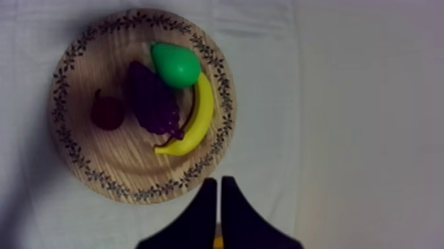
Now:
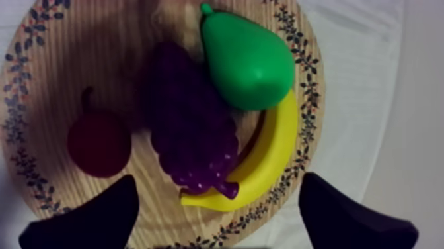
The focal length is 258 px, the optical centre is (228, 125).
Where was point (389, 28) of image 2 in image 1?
[280, 31]
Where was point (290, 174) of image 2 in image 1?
[222, 132]
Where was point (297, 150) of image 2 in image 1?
[223, 116]
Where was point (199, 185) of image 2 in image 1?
[161, 129]
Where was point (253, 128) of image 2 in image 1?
[189, 103]
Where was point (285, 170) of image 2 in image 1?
[218, 130]
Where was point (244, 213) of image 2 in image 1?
[197, 161]
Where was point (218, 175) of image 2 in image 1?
[170, 123]
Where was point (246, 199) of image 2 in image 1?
[192, 144]
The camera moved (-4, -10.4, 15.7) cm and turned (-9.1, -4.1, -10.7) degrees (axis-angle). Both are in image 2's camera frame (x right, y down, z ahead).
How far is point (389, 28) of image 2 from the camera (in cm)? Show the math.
Same point in image 1: (280, 31)
Lens distortion: too large to triangulate
Depth ≈ 27.7 cm
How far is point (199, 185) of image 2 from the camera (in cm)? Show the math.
Same point in image 1: (161, 129)
Lens distortion: small
Without the rotation = (161, 129) rotated by (9.1, 4.1, 10.7) degrees = (184, 77)
Shift in y = 77 − 185 = -108 px
Pixels from centre = 77 − 125 = -48 px
Depth = (focal length × move down − pixels from centre × move ahead) / shift = (258 × (-10.4) − (-48) × 15.7) / (-108) = (-2683.2 − (-753.6)) / (-108) = -1929.6 / (-108) = 17.9 cm
